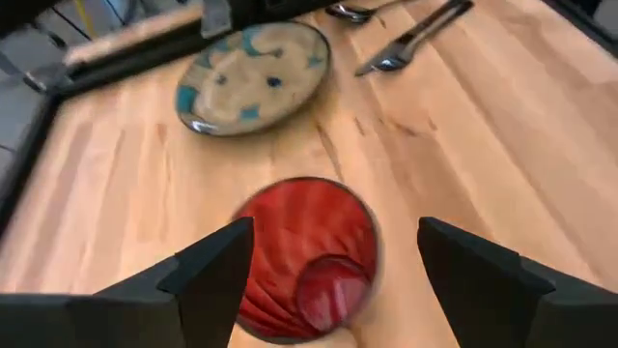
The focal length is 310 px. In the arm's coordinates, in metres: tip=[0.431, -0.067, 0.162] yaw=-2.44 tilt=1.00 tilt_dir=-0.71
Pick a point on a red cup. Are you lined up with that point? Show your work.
Red cup: at (314, 262)
Going straight down, the gripper lands at: (359, 277)
Gap right in the picture ≈ -0.023 m
Gap up in the picture ≈ 0.010 m
Picture right, in the arm's axes = (cos(yaw), sin(yaw)) = (cos(-2.44), sin(-2.44)) = (-0.764, -0.645)
Picture up, in the arm's axes = (-sin(yaw), cos(yaw)) = (0.645, -0.764)
Move = gap right × picture right + gap up × picture up = -0.023 × (-0.764, -0.645) + 0.010 × (0.645, -0.764) = (0.024, 0.007) m
Target = tip + move = (0.431, -0.067) + (0.024, 0.007) = (0.455, -0.060) m
Distance to move = √(0.024² + 0.007²) = 0.025 m
Lined up (within 0.02 m)? 0.025 ≥ 0.02, so no
